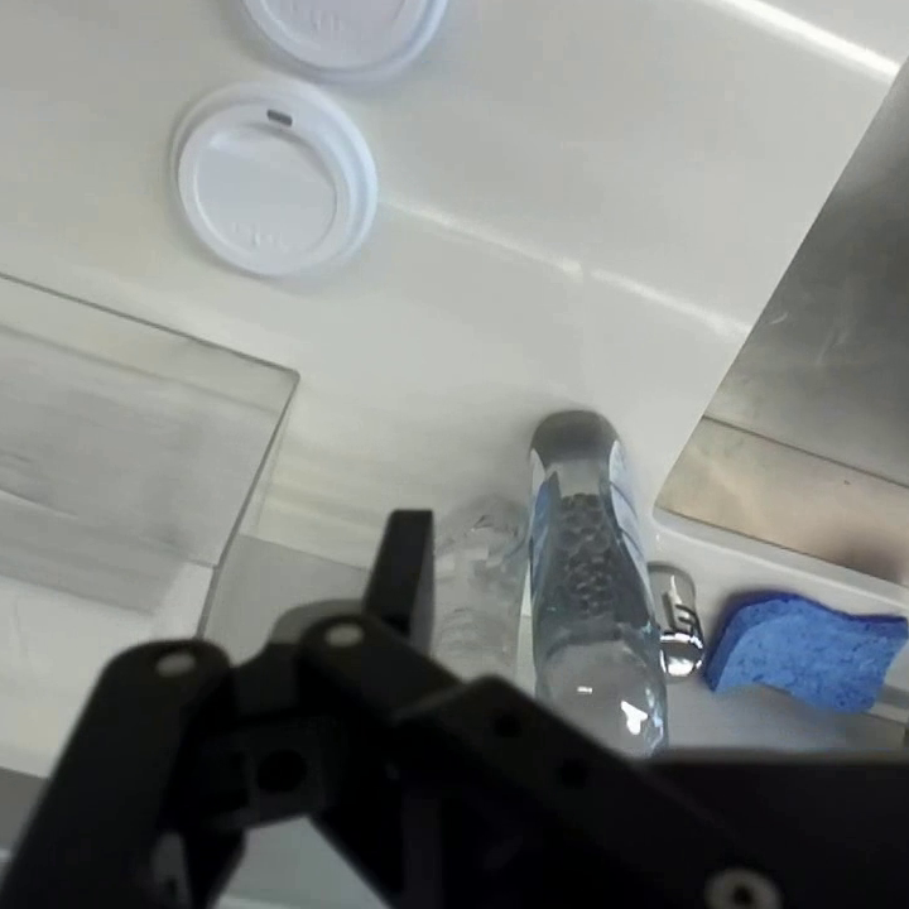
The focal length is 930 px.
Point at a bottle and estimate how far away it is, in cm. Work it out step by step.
Location: (595, 629)
Edges: (530, 591), (646, 580)
Size in the image = √((646 − 530)² + (591 − 580)²) = 117 px
True size ≈ 4.9 cm
Distance from the camera = focal length × true size / size in the image = 930 × 4.9 / 117 = 38.9 cm
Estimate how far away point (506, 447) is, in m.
0.50
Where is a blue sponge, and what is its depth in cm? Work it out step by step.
Location: (802, 648)
Edges: (720, 637), (889, 664)
Size in the image = √((889 − 720)² + (664 − 637)²) = 171 px
True size ≈ 10.7 cm
Distance from the camera = focal length × true size / size in the image = 930 × 10.7 / 171 = 58.2 cm
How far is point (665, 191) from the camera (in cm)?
42.5
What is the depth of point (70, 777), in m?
0.09
